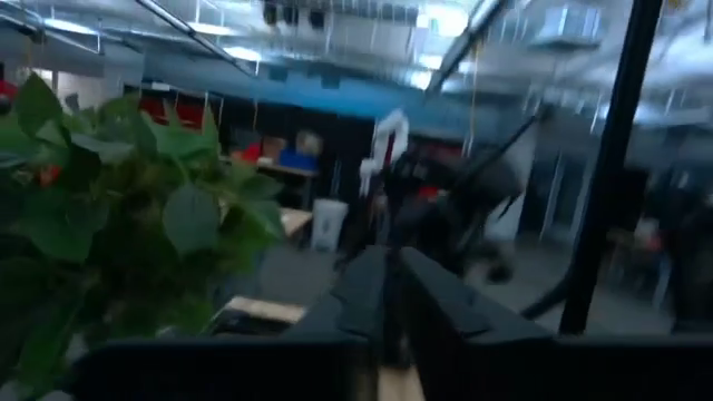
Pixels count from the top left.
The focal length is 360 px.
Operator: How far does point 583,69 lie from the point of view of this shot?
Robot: 4263 mm
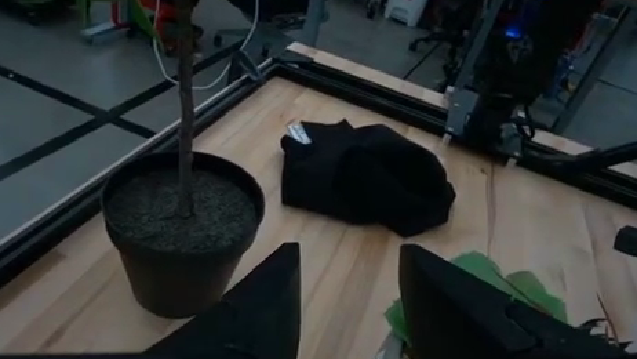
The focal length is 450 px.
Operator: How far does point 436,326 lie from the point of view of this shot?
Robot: 82 mm
